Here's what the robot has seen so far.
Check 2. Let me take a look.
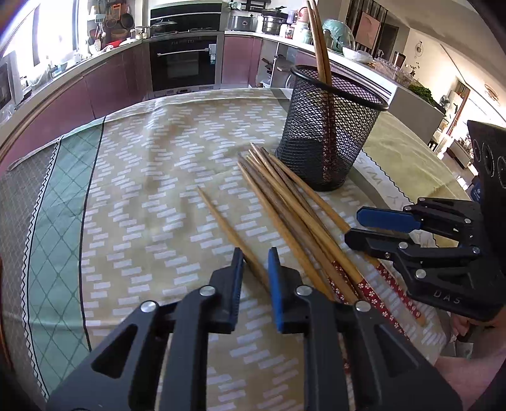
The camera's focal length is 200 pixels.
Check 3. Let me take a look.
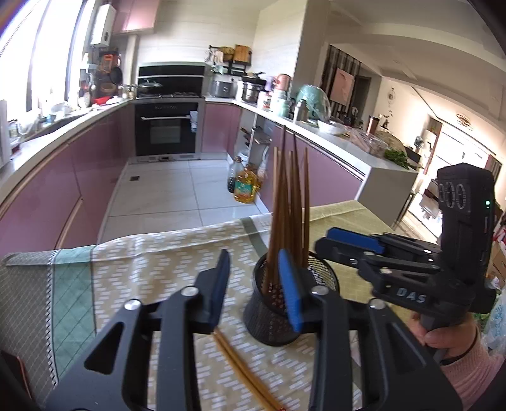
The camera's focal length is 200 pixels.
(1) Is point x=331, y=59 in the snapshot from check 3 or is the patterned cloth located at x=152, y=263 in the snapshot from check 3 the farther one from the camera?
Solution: Point x=331, y=59 in the snapshot from check 3.
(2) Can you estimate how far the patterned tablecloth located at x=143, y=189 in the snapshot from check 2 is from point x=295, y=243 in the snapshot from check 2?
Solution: 0.135 metres.
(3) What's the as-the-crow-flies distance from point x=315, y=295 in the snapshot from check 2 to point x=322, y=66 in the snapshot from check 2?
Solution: 0.190 metres.
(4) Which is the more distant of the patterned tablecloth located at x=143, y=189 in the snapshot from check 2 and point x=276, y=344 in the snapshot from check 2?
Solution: The patterned tablecloth located at x=143, y=189 in the snapshot from check 2.
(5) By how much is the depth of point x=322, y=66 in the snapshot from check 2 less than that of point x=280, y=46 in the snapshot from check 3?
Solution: 1.399 metres.
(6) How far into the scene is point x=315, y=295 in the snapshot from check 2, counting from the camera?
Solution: 0.073 metres.
